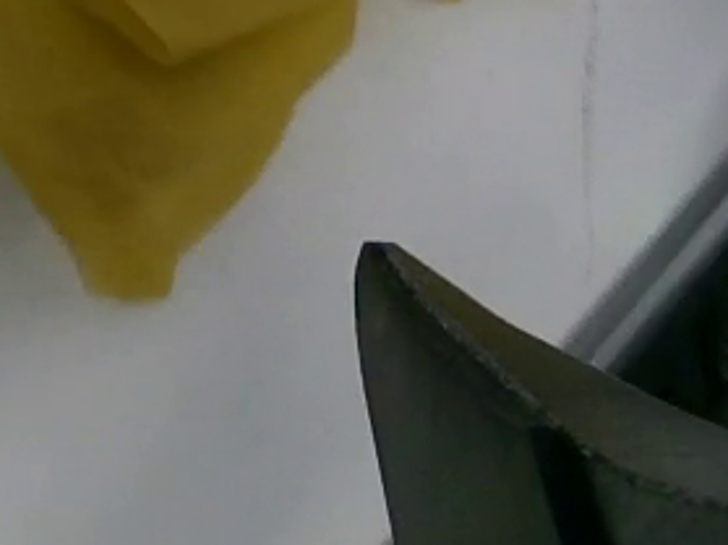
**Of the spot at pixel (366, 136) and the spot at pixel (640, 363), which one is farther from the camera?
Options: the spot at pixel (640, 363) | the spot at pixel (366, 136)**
the spot at pixel (640, 363)

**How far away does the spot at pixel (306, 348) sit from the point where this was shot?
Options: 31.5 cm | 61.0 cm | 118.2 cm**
31.5 cm

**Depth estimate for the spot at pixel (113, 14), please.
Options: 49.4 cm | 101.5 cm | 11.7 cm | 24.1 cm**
24.1 cm

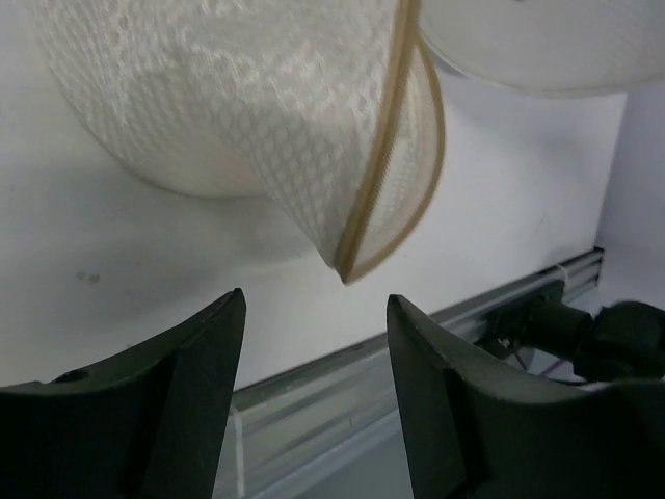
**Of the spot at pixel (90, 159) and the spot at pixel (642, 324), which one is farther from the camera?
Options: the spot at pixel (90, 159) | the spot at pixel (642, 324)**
the spot at pixel (642, 324)

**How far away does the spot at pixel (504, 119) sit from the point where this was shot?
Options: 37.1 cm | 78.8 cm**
37.1 cm

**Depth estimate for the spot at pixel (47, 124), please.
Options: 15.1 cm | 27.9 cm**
15.1 cm

